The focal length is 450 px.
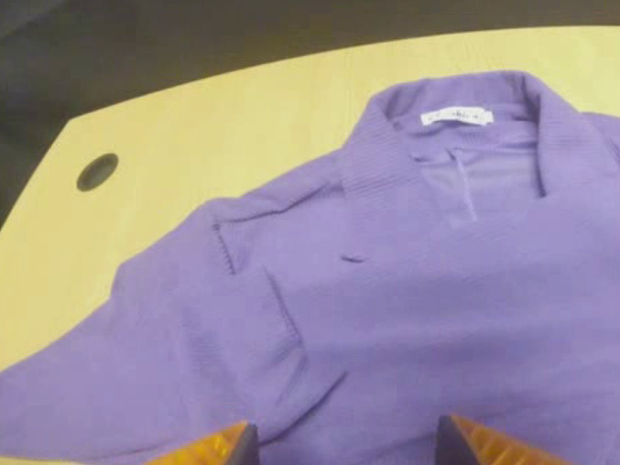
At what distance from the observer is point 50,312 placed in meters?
0.323

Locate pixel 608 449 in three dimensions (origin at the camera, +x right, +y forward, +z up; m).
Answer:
(0.134, 0.140, -0.113)

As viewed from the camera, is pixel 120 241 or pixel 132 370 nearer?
pixel 132 370

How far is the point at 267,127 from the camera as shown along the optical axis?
39.6 centimetres

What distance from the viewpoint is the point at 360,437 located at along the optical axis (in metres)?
0.181

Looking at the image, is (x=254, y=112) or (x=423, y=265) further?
(x=254, y=112)

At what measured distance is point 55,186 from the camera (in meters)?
0.463

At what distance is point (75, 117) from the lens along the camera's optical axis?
1.943 feet

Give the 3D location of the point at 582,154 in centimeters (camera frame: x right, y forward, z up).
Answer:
(17.7, 24.0, 5.8)

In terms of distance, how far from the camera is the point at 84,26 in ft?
1.485

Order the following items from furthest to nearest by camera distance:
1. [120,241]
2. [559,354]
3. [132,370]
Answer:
[120,241] > [132,370] > [559,354]

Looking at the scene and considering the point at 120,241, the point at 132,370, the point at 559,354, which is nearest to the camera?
the point at 559,354

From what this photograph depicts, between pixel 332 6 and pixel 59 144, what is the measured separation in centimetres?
42.9

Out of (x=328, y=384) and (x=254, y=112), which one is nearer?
(x=328, y=384)

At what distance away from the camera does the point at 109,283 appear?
1.065 feet

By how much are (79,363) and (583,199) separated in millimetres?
344

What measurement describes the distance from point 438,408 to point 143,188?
0.339m

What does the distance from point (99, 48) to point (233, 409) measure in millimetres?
529

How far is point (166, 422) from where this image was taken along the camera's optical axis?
0.209 m

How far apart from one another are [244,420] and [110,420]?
96 mm

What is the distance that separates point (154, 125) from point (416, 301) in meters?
0.392

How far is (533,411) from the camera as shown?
0.163 m

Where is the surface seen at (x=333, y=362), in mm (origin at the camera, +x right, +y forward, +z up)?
(12, 216, -76)
